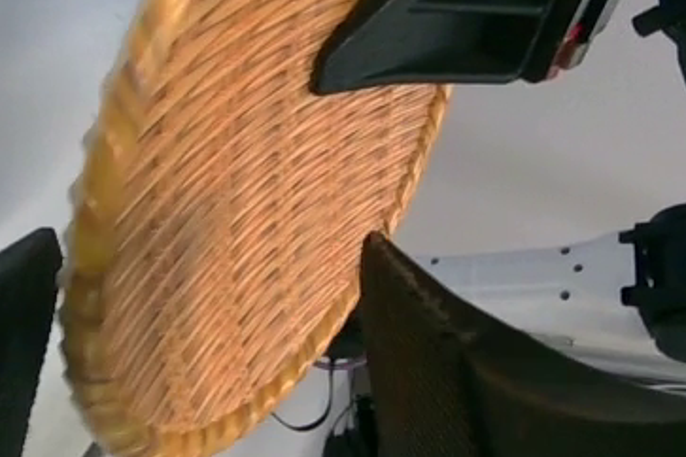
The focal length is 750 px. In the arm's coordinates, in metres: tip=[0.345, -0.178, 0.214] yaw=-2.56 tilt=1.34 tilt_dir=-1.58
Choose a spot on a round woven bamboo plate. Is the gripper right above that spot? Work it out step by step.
Round woven bamboo plate: at (231, 189)
Spot straight below the gripper: (160, 239)
Error right in the image ≈ 0.029 m
Error up in the image ≈ 0.011 m
Image right, in the arm's axes = (cos(yaw), sin(yaw)) = (cos(-2.56), sin(-2.56)) = (-0.836, -0.549)
Image up, in the arm's axes = (-sin(yaw), cos(yaw)) = (0.549, -0.836)
Move = error right × image right + error up × image up = 0.029 × (-0.836, -0.549) + 0.011 × (0.549, -0.836) = (-0.018, -0.025) m
Target = tip + move = (0.345, -0.178) + (-0.018, -0.025) = (0.327, -0.203) m
Distance to move = √((-0.018)² + (-0.025)²) = 0.031 m
Lined up (within 0.02 m)? 0.031 ≥ 0.02, so no
